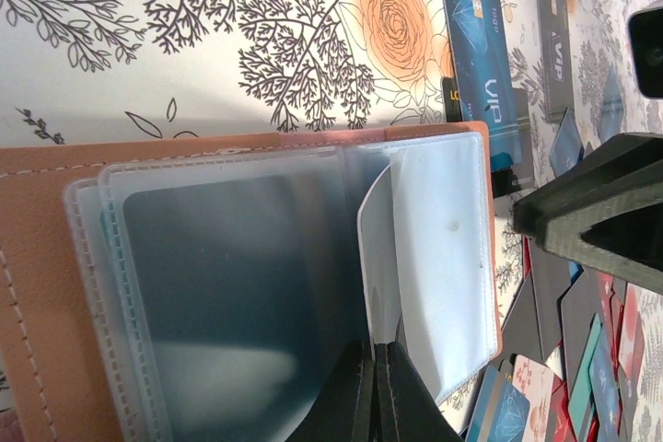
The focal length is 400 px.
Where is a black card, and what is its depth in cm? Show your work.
Position in the image: (451, 103)
Endpoints: (448, 78), (454, 121)
Size in pixels = √((454 - 448)² + (121 - 78)²) = 43 px
Real size ≈ 1.8 cm
Depth = focal length · real size / size in pixels = 400 · 1.8 / 43 = 16.7 cm
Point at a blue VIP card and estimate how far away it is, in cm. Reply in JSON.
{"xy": [479, 45], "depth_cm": 18.1}
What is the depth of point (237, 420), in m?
0.09
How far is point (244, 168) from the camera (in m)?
0.09
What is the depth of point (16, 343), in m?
0.06
